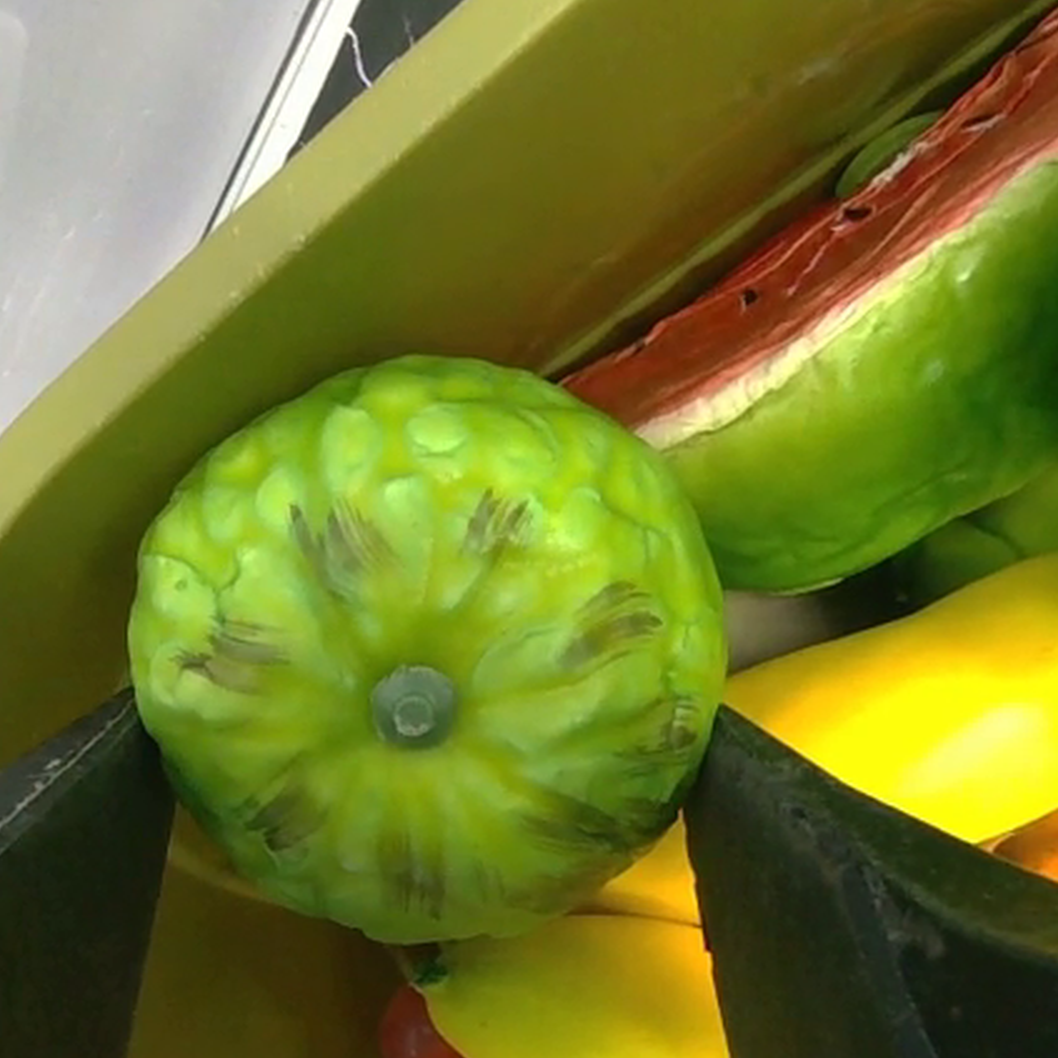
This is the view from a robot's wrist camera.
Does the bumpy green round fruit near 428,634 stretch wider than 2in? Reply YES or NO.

YES

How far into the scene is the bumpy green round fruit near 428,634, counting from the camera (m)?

0.115m

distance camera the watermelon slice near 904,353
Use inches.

5.5in

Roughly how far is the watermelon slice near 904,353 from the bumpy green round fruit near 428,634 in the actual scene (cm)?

7.4cm

